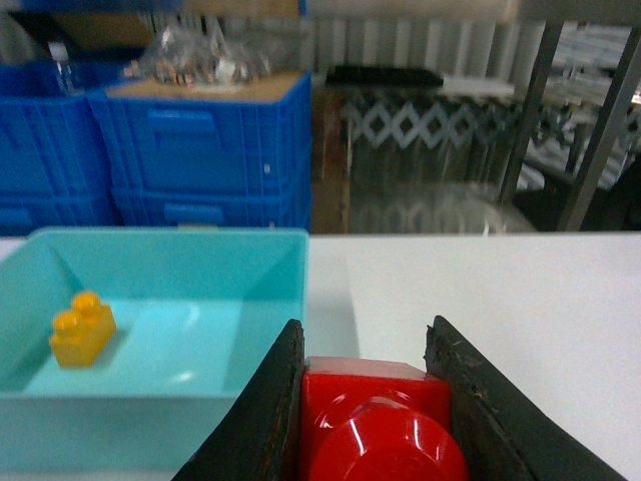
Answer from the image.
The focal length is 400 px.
**Question:** Quick one: depth of the spot at (212, 68)? Tell me briefly.
**Answer:** 79.6 cm, roughly.

**Question:** Find the distance between the spot at (106, 136) and the camera. Tell me briefly.
**Answer:** Around 65.5 cm.

**Question:** In terms of depth, which comes first from the camera: the spot at (217, 181) or the small glossy red plastic brick at (376, 427)? Answer in a sentence.
**Answer:** The small glossy red plastic brick at (376, 427) is closer.

**Question:** From where this photo was taken, how far away is the spot at (383, 104)? Tell me briefly.
**Answer:** Depth: 147.7 cm.

**Question:** In this picture, how far from the camera is the spot at (265, 464)? Answer in a sentence.
**Answer:** That's 6.0 cm.

